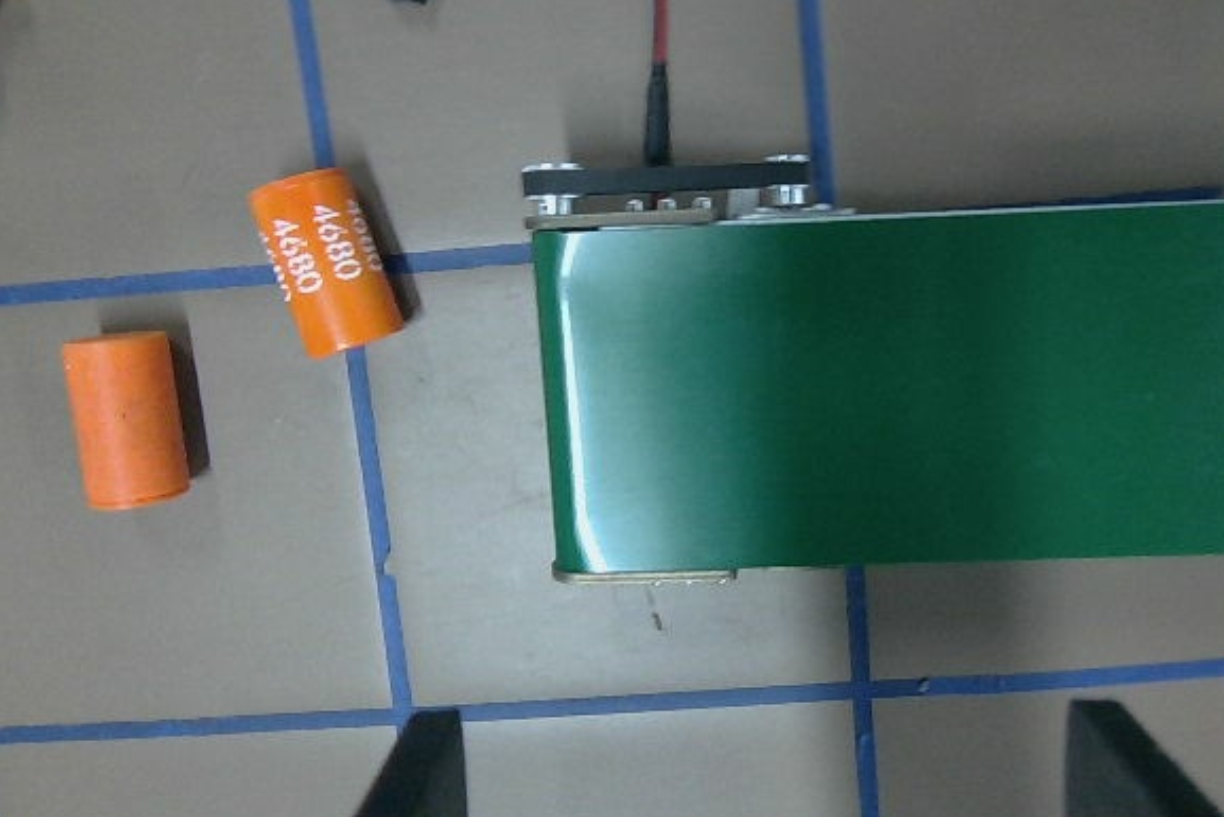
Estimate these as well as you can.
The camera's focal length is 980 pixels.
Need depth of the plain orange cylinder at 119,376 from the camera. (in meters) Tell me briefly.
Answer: About 0.462 m from the camera.
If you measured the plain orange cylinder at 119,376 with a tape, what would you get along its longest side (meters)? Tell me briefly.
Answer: Around 0.083 m, longest side.
